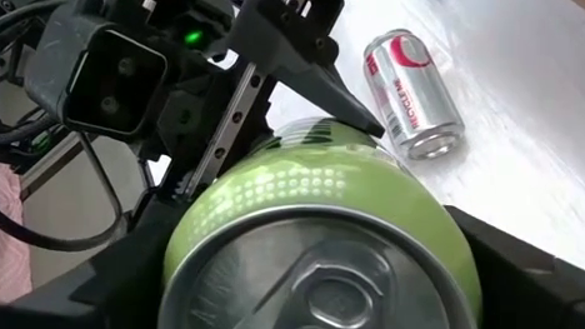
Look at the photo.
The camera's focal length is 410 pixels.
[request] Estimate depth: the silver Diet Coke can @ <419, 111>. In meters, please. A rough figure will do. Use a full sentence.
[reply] Relative to the camera, the silver Diet Coke can @ <419, 111> sits at a depth of 0.36m.
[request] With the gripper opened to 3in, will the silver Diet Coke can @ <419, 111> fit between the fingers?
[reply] Yes
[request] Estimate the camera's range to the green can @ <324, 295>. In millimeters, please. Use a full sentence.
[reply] The camera is separated from the green can @ <324, 295> by 66mm.
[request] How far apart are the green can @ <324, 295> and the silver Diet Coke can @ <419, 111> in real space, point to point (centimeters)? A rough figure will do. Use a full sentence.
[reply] Going straight from the green can @ <324, 295> to the silver Diet Coke can @ <419, 111> covers 33cm.
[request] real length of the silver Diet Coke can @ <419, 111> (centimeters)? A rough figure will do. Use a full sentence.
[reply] The object referred to as the silver Diet Coke can @ <419, 111> is roughly 13cm long.
